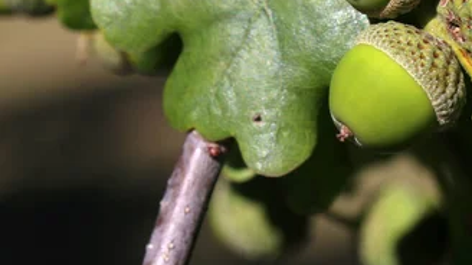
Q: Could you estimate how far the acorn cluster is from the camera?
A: 0.255 m
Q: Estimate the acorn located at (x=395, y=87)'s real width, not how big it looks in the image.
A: 0.018 m
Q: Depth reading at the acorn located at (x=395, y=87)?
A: 0.246 m
